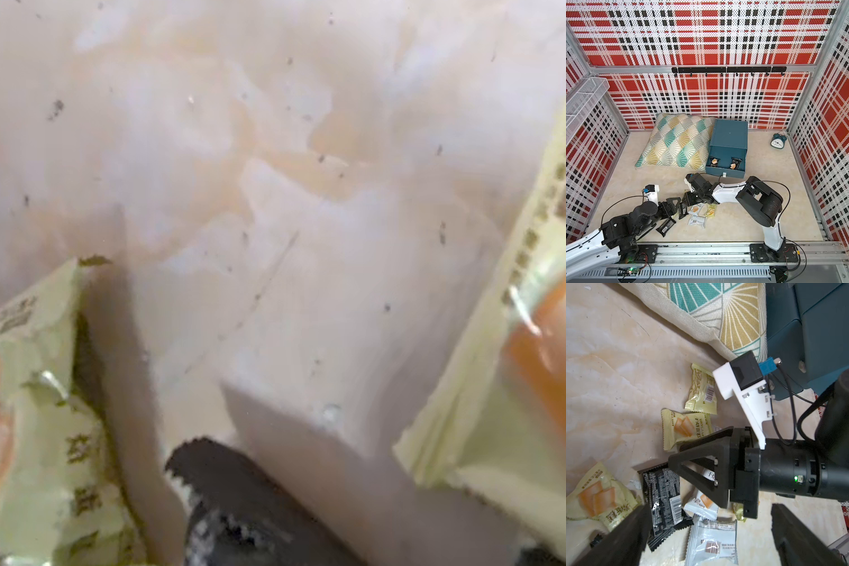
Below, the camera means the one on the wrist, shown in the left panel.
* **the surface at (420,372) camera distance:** 11.5 centimetres
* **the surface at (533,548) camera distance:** 9.5 centimetres
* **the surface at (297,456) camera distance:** 13.2 centimetres
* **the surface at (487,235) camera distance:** 10.5 centimetres
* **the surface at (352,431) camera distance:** 12.4 centimetres
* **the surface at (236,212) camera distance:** 13.7 centimetres
